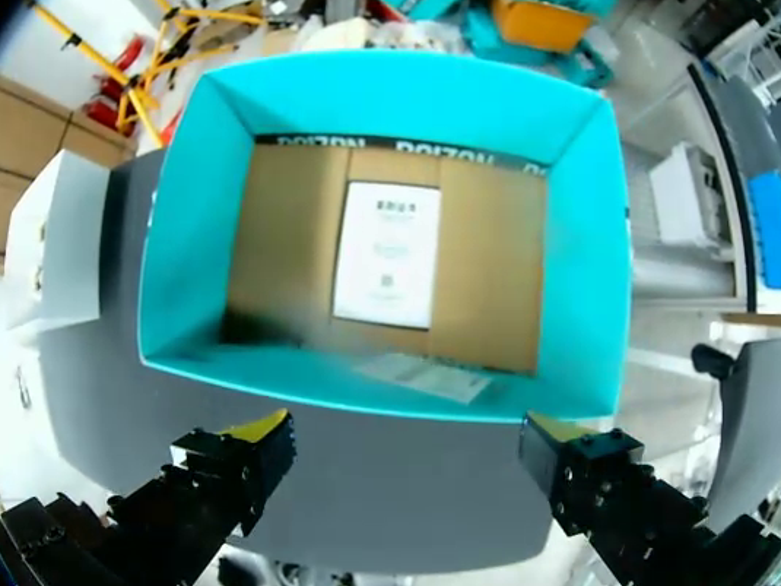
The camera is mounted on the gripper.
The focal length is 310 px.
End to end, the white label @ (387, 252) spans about 163 millimeters.
